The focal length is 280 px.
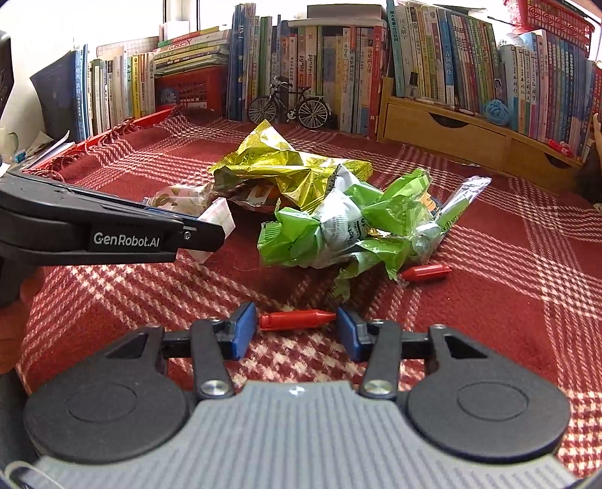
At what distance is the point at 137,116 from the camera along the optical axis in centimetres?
58.4

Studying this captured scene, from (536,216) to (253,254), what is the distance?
0.37 m

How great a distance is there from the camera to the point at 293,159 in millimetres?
280

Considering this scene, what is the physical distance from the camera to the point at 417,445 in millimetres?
38

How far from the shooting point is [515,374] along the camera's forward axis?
4.9 centimetres

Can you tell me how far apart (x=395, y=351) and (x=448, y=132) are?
0.48m

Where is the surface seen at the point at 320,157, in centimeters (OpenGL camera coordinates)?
(2.3, 8.9, -29.3)

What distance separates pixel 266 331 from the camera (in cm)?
16.0

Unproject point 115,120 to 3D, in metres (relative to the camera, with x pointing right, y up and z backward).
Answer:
(-0.445, 0.292, -0.529)

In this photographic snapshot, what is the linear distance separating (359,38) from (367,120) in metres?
0.17

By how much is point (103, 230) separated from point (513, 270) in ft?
0.94

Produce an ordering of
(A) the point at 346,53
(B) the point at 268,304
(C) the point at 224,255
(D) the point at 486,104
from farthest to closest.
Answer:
(A) the point at 346,53 → (D) the point at 486,104 → (C) the point at 224,255 → (B) the point at 268,304

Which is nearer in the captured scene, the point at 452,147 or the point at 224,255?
the point at 224,255

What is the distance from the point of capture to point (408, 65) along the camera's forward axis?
1.440ft

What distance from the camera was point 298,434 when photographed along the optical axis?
4.4 cm

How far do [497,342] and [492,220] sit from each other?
0.570 ft

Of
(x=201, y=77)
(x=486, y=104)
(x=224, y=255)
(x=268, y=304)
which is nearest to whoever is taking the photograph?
(x=268, y=304)

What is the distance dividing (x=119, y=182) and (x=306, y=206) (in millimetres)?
282

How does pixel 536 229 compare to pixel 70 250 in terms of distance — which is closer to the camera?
pixel 70 250

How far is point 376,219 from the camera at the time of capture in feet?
0.54

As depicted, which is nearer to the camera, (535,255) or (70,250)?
(70,250)

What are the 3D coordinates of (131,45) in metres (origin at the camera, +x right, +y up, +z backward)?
(-0.527, 0.616, -0.608)

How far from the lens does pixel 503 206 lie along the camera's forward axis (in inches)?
11.57
